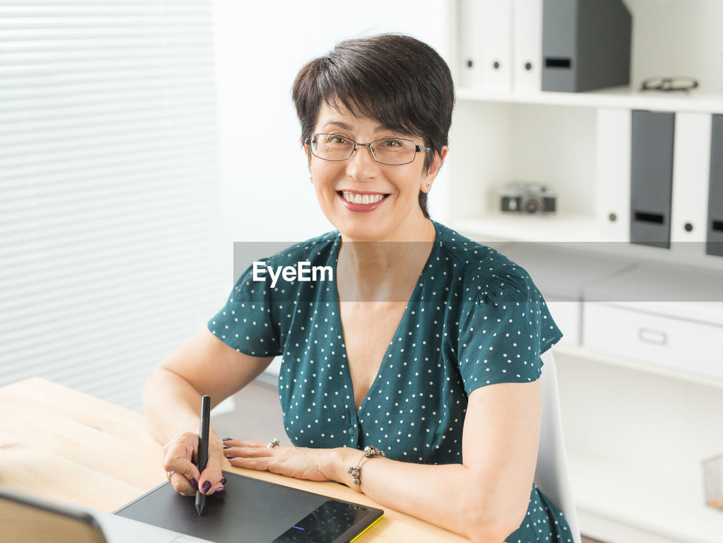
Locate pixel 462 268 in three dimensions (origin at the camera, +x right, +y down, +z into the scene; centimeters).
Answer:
(17, -1, 136)

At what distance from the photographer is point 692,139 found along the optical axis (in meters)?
1.91

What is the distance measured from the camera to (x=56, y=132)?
8.92 ft

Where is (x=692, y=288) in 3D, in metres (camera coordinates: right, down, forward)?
(0.88, 0.04, 2.14)

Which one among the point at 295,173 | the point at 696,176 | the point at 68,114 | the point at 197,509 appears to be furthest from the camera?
the point at 295,173

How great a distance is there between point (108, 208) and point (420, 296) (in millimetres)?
1872

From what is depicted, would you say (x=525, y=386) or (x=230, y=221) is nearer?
(x=525, y=386)

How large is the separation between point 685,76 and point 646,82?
0.39ft

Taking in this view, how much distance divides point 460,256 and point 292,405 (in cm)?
40

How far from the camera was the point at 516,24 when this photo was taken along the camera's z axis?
2.17 m

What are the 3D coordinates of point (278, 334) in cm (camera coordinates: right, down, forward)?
(-16, 12, 152)

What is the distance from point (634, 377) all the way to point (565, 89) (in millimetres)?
934

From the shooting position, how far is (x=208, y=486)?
3.66 ft

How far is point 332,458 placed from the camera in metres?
1.19

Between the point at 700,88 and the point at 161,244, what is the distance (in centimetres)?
198

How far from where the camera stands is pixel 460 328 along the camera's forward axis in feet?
4.23

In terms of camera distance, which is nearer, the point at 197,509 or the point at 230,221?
the point at 197,509

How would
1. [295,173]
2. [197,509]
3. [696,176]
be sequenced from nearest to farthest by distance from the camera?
[197,509] → [696,176] → [295,173]

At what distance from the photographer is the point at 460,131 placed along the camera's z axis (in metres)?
2.40

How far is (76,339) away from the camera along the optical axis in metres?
2.87

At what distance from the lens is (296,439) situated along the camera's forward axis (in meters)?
1.44

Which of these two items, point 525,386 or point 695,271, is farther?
point 695,271

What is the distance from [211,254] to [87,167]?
68cm
